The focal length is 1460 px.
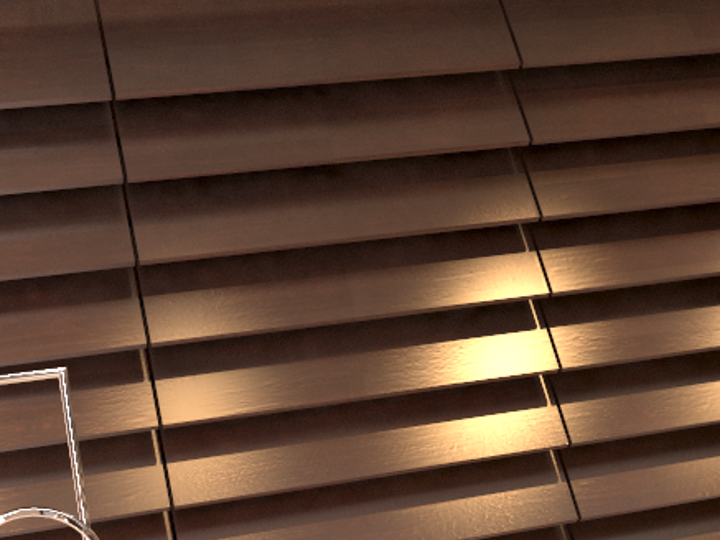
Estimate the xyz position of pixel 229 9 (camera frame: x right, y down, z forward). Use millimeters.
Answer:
(-306, -620, 3610)

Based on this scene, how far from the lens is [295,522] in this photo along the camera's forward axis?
349 centimetres

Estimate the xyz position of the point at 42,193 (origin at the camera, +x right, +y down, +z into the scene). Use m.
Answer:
(-0.73, -0.17, 3.48)

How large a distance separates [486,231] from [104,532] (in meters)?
1.18

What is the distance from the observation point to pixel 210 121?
3536mm

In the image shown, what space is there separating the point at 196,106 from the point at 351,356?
0.70m

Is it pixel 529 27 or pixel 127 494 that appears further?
pixel 529 27

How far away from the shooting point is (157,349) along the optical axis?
3500mm

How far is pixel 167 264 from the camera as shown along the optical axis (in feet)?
11.6

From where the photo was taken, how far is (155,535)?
3.44 meters

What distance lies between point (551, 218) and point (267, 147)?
72 cm

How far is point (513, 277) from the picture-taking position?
3617 mm

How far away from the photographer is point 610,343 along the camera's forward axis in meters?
3.65

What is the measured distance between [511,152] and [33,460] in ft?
4.54

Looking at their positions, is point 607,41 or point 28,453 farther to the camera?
point 607,41

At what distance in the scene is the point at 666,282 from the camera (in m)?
3.78

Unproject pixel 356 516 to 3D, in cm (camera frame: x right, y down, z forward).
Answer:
(-1, 60, 352)

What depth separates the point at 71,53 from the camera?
3.48 metres

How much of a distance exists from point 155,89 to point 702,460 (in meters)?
1.64

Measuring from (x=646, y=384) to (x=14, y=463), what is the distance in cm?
156
